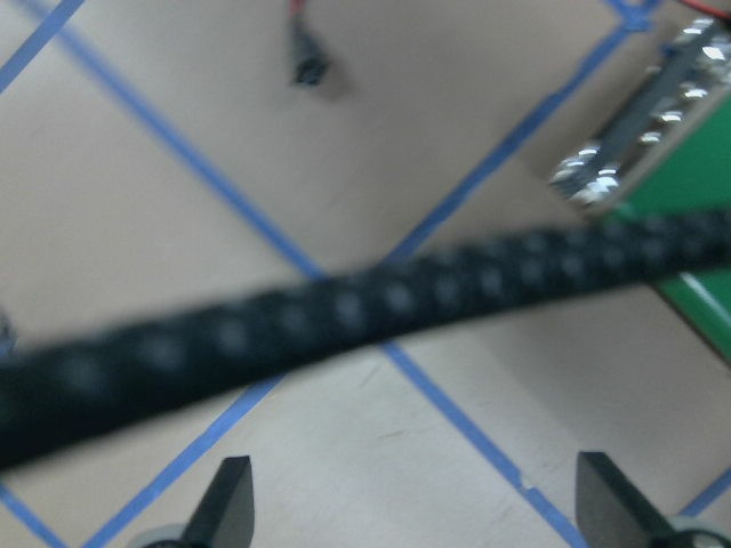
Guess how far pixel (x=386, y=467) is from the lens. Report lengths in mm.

325 mm.

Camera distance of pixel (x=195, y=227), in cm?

31.6 cm.

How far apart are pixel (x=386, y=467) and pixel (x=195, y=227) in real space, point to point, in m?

0.186 m.

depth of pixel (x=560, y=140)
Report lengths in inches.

12.1 in.

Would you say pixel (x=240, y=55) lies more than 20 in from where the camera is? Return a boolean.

False

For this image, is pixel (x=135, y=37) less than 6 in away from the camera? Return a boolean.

False

